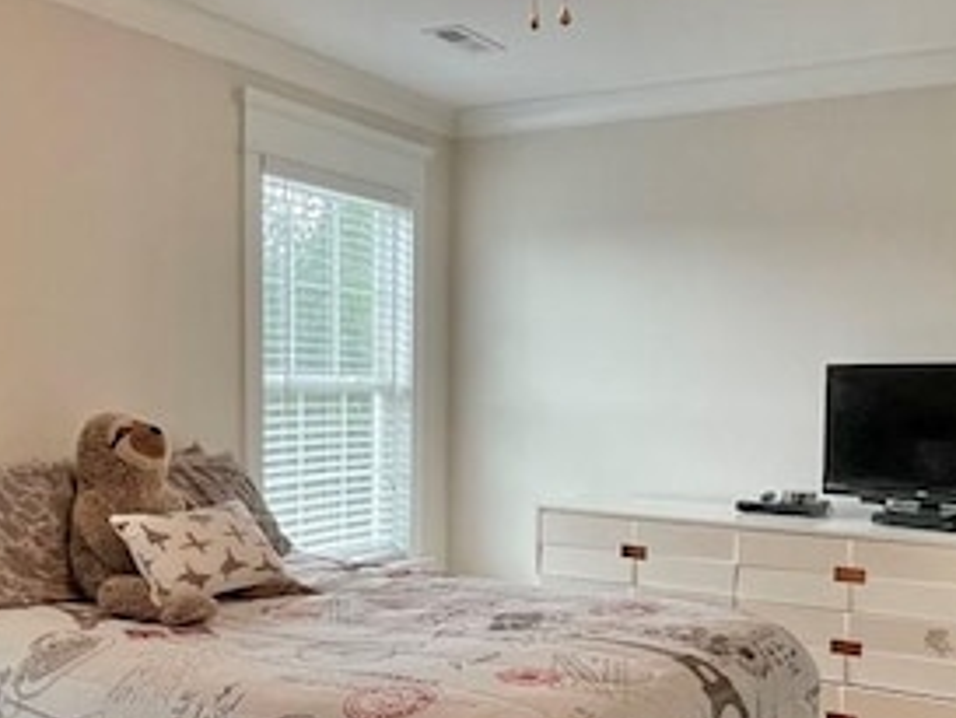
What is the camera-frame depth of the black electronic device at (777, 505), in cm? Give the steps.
Edge pixels: (736, 500), (830, 507)
Actual span across the line of sight ~ 32.5 cm
Span in the image = sqrt((830 - 736)**2 + (507 - 500)**2) = 94 px
Focal length ~ 1110 px
Depth = focal length * actual span / span in the image = 1110 * 32.5 / 94 = 383.8 cm
